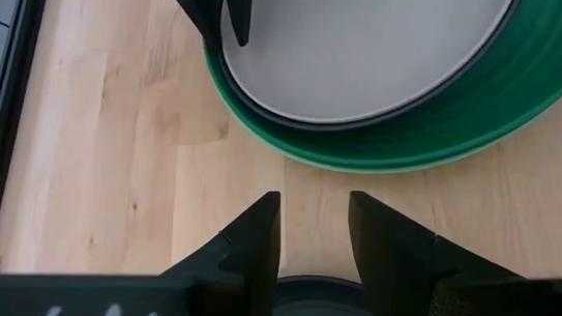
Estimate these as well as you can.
1. Is the top green plate at (552, 46) located on the left relative to the gripper in this image?
No
2. In tool terms, how much left/right and up/down until the tool tip points at the white plate at (367, 30), in millimeters?
right: 43 and up: 56
3. How far ahead of your fingertips is the top green plate at (552, 46), counting only the way the gripper faces, in millimeters? Leave out the unit.
84
4. In the direction the fingers point, how far is the white plate at (367, 30) ahead of the jaws, in millimeters? Leave out the unit.
132
